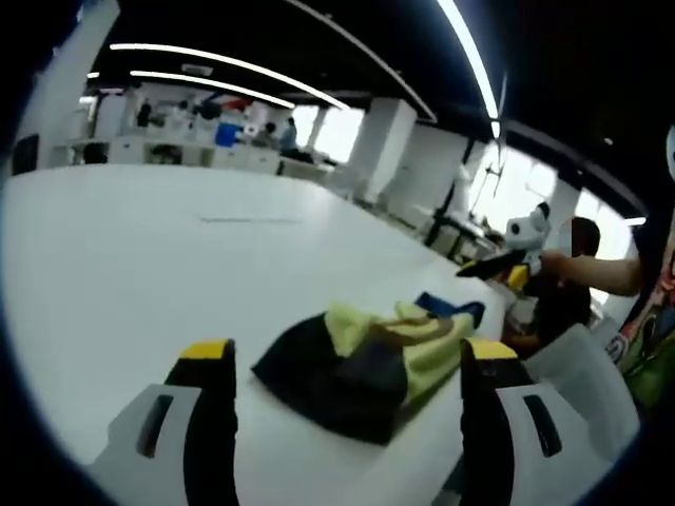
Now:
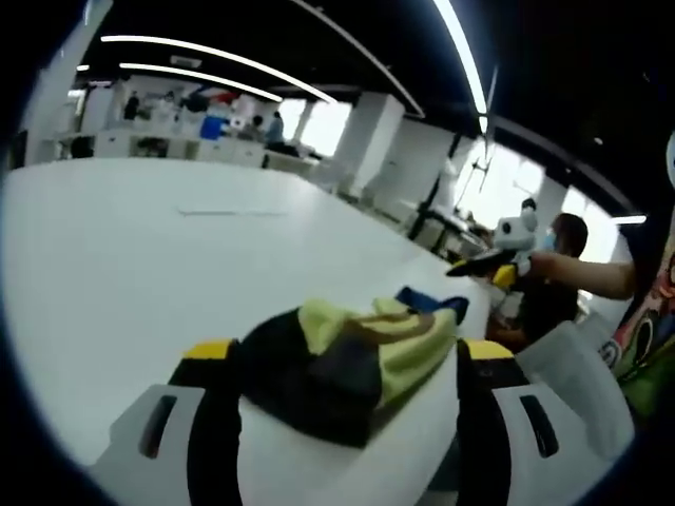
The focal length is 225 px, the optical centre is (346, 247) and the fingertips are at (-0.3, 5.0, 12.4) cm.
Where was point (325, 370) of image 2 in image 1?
[351, 371]
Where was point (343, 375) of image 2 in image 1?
[369, 376]
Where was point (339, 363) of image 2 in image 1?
[365, 364]
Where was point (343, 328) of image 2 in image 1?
[368, 332]
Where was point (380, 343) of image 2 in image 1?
[404, 345]
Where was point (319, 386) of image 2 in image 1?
[346, 387]
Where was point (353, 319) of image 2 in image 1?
[378, 324]
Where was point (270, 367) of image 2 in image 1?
[299, 368]
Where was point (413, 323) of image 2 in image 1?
[434, 326]
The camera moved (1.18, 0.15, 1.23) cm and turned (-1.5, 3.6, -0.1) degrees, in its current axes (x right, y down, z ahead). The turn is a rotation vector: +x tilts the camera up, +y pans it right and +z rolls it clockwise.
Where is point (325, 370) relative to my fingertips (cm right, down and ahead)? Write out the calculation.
Same point in image 1: (351, 371)
Lens distortion: too large to triangulate
Depth ≈ 16.5 cm
Right of the camera ≈ -1.7 cm
Down from the camera ≈ 10.1 cm
Offset = (right, down, depth) − fingertips = (-1.7, 10.1, 16.5) − (-0.3, 5.0, 12.4) = (-1.4, 5.1, 4.1) cm
Between the fingers? no
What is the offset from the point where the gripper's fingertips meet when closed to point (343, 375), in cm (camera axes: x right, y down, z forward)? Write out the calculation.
Same point in image 1: (369, 376)
Lens distortion: too large to triangulate
Depth ≈ 15.8 cm
Right of the camera ≈ -0.3 cm
Down from the camera ≈ 10.2 cm
Offset = (right, down, depth) − fingertips = (-0.3, 10.2, 15.8) − (-0.3, 5.0, 12.4) = (0.0, 5.2, 3.4) cm
Between the fingers? no
